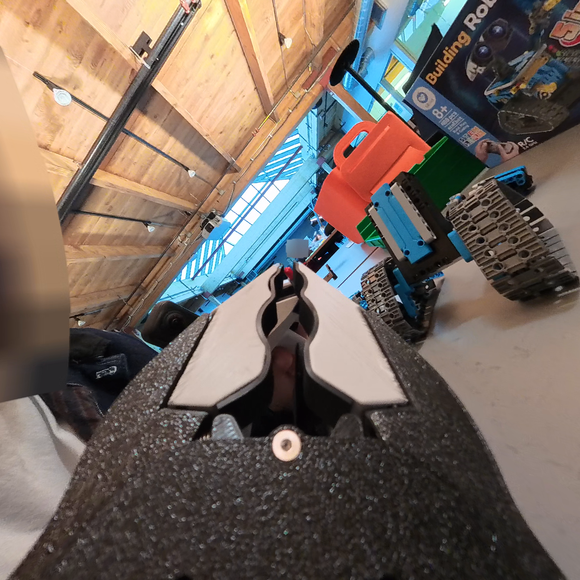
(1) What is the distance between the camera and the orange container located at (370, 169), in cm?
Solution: About 73.3 cm.
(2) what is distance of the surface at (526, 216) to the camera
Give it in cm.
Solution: About 23.7 cm.
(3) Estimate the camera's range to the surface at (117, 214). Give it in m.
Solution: About 3.823 m.
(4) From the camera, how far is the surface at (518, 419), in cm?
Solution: About 13.8 cm.
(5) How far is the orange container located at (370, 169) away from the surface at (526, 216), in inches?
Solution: About 22.6 in.
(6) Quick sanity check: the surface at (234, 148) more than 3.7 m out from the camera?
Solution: Yes.
